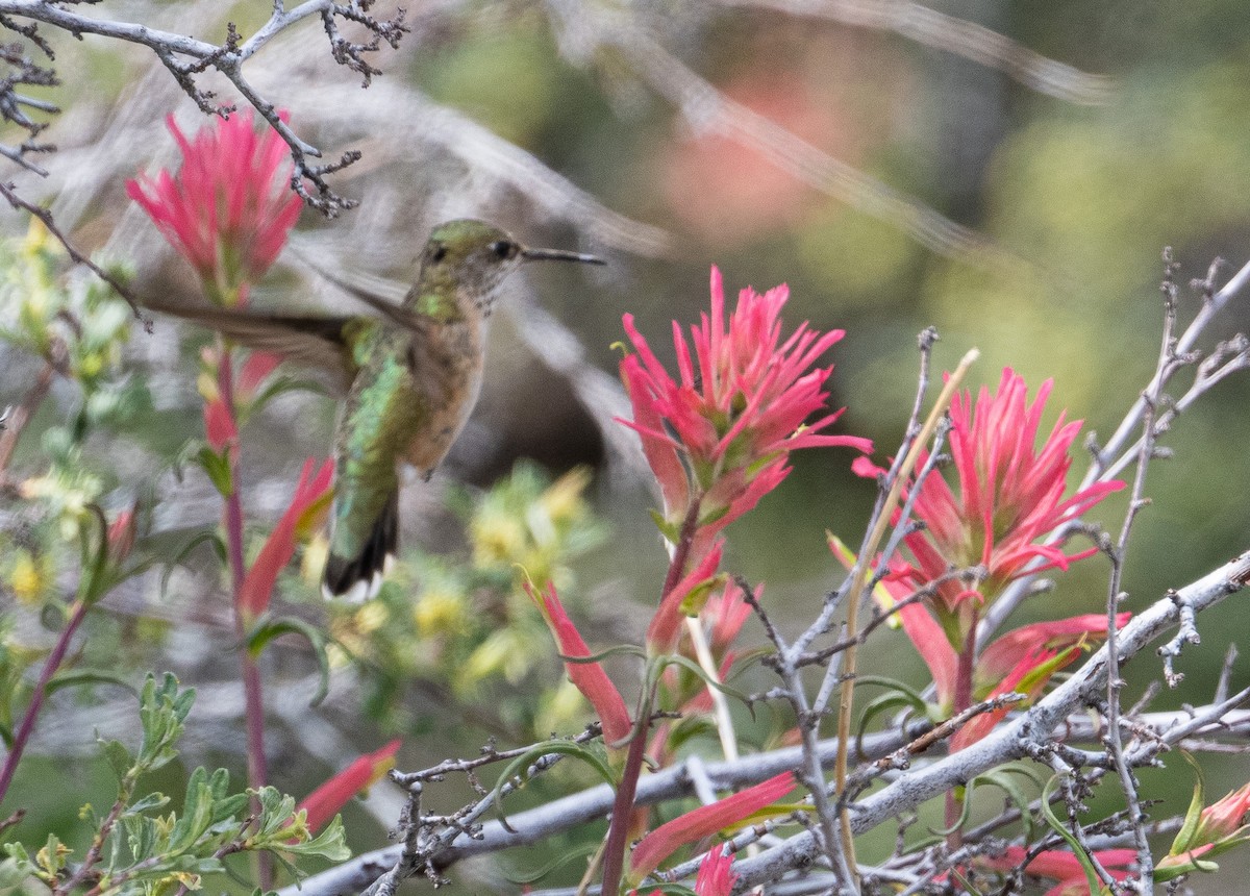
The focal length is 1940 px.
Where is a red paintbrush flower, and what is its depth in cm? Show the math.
Pixel: (730, 407)
Opposite edges: (670, 538), (785, 288)
Size in pixels = sqrt((785 - 670)**2 + (538 - 288)**2) = 275 px
Physical size ~ 5.2 cm
Depth = focal length * physical size / size in pixels = 1940 * 5.2 / 275 = 36.7 cm
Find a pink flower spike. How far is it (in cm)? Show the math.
Pixel: (999, 493)
Opposite edges: (949, 613), (1046, 382)
Size in pixels = sqrt((1046 - 949)**2 + (613 - 382)**2) = 251 px
Physical size ~ 5.0 cm
Depth = focal length * physical size / size in pixels = 1940 * 5.0 / 251 = 38.6 cm
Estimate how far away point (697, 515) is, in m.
0.37
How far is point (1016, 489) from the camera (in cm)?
38.8
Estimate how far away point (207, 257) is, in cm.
45.2
